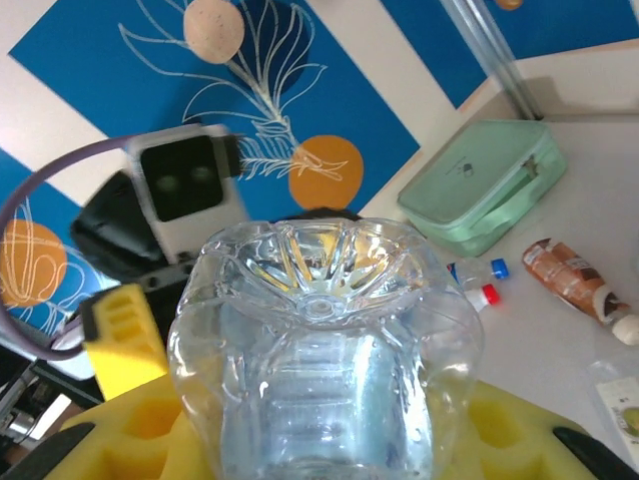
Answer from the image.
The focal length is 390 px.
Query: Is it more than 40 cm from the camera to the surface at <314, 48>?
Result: yes
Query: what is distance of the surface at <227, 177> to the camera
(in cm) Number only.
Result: 21.6
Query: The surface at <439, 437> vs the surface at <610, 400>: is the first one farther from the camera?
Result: no
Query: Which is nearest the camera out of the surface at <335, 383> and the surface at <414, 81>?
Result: surface at <335, 383>
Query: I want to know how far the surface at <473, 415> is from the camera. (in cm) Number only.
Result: 7.2
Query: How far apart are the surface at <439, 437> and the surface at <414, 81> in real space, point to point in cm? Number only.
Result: 82.6
